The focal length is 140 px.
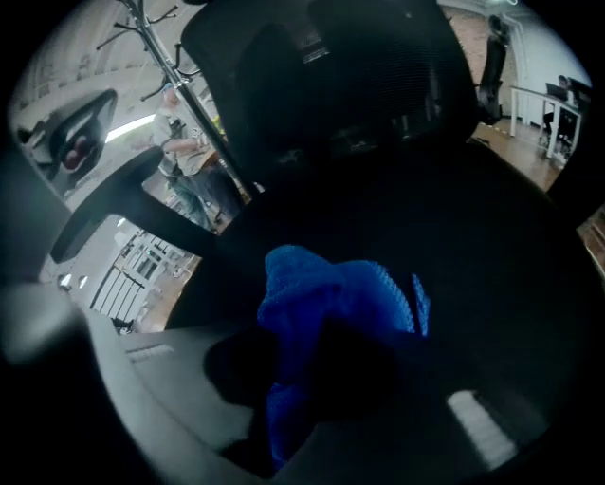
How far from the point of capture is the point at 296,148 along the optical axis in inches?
9.84

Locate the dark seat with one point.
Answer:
(483, 247)

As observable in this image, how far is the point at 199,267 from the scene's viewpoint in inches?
9.02

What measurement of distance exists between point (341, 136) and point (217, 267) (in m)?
0.316

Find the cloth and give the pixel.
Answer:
(331,304)

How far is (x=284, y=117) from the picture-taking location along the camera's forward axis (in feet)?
0.645

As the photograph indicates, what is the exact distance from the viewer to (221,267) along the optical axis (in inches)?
8.33

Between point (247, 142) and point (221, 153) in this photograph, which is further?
point (221, 153)

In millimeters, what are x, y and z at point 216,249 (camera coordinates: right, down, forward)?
(-163, 13, 250)

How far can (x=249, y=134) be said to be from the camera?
0.754 ft

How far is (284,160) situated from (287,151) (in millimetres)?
24

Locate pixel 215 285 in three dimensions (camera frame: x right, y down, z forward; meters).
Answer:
(-0.129, 0.064, 0.191)

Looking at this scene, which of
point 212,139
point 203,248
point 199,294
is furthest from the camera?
point 212,139

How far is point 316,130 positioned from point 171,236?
0.319 meters

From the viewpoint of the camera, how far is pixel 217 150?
0.391 meters

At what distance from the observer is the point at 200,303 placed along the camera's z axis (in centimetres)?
17.5

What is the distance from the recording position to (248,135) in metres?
0.232

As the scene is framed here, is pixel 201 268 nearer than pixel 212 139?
Yes

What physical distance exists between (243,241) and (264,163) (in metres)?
0.180
